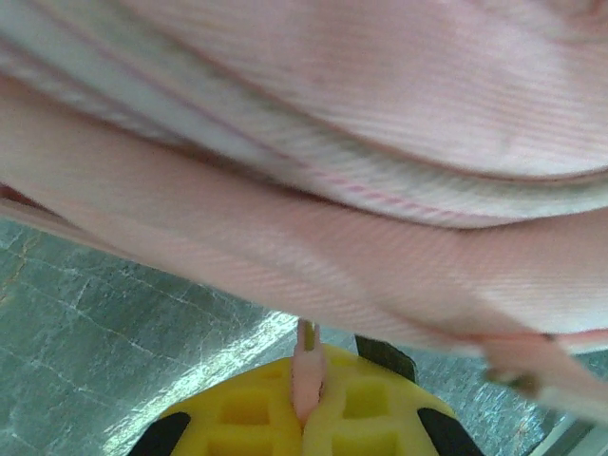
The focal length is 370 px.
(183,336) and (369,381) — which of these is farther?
(183,336)

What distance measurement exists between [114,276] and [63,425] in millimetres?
48

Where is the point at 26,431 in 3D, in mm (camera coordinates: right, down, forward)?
(-80, 60, 109)

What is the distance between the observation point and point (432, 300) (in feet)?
0.196

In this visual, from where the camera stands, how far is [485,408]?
164mm

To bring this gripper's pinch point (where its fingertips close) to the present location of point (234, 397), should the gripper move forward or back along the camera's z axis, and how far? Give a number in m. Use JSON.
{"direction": "back", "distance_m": 0.023}

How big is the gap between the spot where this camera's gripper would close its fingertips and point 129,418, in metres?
0.066

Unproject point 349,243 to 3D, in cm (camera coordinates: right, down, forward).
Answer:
(0.8, 0.2, 5.8)

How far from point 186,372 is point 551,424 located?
0.174 metres

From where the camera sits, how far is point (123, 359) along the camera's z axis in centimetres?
11.5

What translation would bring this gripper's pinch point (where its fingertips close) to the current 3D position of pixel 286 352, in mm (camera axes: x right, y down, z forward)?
(-6, 9, 39)

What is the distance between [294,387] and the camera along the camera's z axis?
0.228 feet

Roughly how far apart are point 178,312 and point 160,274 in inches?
0.54

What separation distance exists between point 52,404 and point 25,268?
0.042 m

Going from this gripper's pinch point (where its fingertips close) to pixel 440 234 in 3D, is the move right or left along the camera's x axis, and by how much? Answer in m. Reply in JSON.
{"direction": "right", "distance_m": 0.022}

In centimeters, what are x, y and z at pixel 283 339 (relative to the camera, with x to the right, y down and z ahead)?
(-0.6, 3.9, 13.1)

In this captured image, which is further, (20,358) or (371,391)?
(20,358)

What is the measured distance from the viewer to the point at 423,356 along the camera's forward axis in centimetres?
15.0

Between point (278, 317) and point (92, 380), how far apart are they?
6.1 cm

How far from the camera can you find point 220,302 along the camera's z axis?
123 mm

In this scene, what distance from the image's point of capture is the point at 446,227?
0.061 metres

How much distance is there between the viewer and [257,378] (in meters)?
0.076

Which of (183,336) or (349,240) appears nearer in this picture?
(349,240)

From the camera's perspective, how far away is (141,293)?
11.5cm

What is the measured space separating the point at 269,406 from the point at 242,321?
5.9 cm
